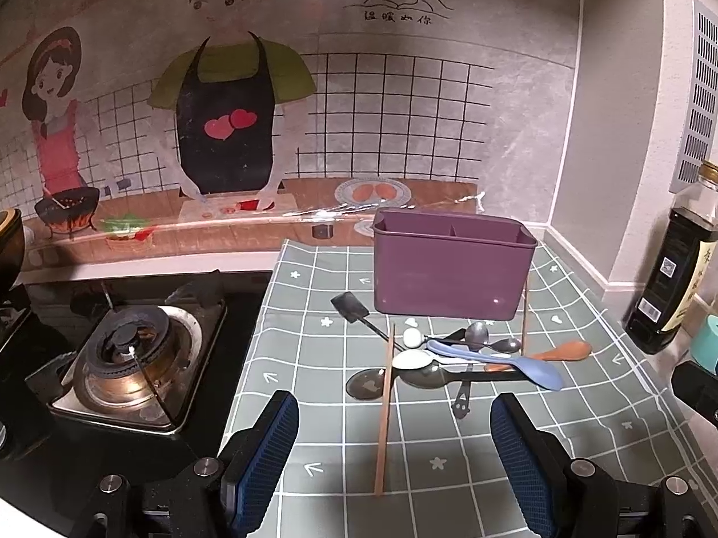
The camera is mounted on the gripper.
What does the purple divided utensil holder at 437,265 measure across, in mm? Maybe 179 mm.
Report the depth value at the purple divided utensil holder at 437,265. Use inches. The depth is 15.3 in.
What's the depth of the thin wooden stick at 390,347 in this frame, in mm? Estimated at 374 mm.
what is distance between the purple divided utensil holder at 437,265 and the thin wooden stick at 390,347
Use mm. Approximately 105 mm.
